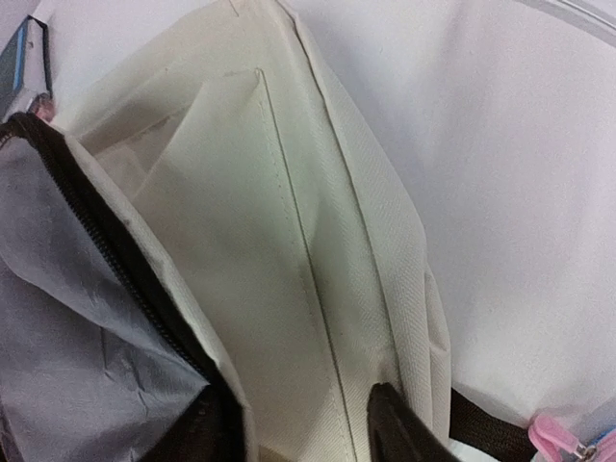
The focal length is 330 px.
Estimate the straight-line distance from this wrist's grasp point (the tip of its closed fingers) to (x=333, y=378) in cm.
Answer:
3.5

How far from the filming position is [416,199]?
16.0 centimetres

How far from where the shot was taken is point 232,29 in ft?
0.487

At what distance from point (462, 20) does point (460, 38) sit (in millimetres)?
16

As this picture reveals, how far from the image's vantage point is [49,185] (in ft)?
0.405

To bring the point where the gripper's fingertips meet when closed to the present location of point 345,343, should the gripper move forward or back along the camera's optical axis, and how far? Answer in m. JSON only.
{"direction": "forward", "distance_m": 0.032}

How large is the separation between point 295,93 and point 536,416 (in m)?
0.204

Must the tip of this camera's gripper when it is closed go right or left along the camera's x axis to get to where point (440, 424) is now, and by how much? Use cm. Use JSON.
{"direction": "right", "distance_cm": 6.4}

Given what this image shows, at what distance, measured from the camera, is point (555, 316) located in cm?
13.3

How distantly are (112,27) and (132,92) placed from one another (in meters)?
0.174

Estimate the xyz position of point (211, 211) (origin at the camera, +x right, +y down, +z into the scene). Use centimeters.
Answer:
(-4.1, -0.9, 14.7)

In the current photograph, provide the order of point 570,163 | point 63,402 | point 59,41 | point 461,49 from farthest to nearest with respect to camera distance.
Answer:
point 59,41 > point 461,49 > point 570,163 > point 63,402

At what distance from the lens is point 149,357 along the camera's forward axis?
116 mm

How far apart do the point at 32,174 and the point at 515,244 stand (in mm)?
242

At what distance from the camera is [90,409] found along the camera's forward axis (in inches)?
4.39

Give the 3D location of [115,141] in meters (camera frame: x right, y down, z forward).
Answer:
(-0.110, -0.054, 0.172)

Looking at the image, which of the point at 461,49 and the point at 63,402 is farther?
the point at 461,49

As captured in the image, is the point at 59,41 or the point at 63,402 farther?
the point at 59,41

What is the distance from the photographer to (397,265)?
10.9cm

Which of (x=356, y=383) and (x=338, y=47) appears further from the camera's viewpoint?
(x=338, y=47)

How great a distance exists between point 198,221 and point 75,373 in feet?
0.306

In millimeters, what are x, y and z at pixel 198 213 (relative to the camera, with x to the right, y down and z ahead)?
(-47, -9, 147)

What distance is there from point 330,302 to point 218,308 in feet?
0.158

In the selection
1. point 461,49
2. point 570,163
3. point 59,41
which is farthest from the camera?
point 59,41

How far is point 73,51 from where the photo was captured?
0.271 metres

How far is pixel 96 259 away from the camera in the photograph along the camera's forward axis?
118 millimetres

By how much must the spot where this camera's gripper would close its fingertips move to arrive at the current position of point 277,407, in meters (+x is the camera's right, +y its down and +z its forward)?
(-0.012, 0.022, 0.031)
